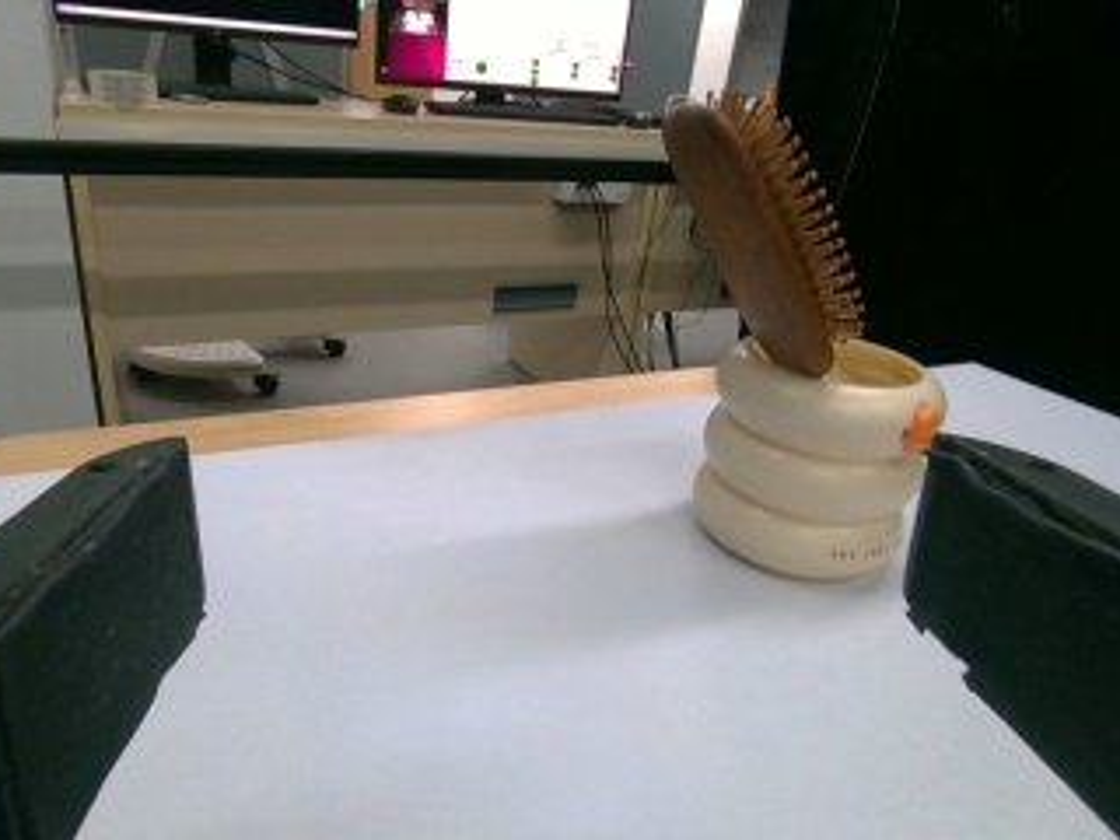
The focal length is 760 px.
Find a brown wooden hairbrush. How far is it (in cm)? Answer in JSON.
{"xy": [740, 162], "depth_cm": 28.6}
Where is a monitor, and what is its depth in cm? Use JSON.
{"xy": [502, 50], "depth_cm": 176.3}
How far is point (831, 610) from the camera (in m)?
0.35
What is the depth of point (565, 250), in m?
1.70
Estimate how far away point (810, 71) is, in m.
1.41
